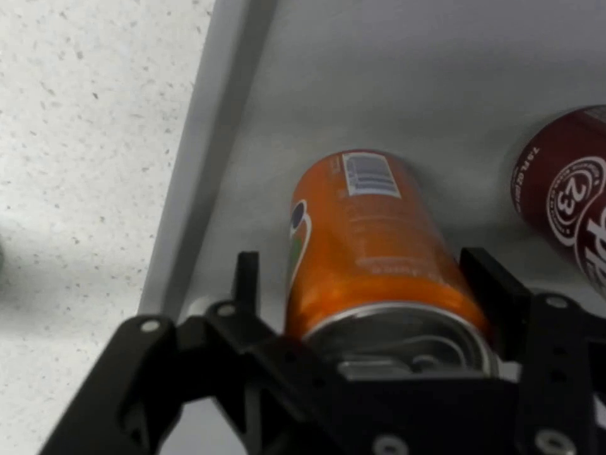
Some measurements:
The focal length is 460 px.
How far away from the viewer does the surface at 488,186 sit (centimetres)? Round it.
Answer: 21 cm.
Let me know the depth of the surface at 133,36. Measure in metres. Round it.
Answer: 0.18 m.
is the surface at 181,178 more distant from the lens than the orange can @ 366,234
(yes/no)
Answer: Yes.
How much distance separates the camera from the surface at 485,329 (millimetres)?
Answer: 128 mm.
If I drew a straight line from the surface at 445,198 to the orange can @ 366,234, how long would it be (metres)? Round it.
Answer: 0.09 m.
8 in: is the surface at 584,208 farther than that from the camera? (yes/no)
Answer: No.
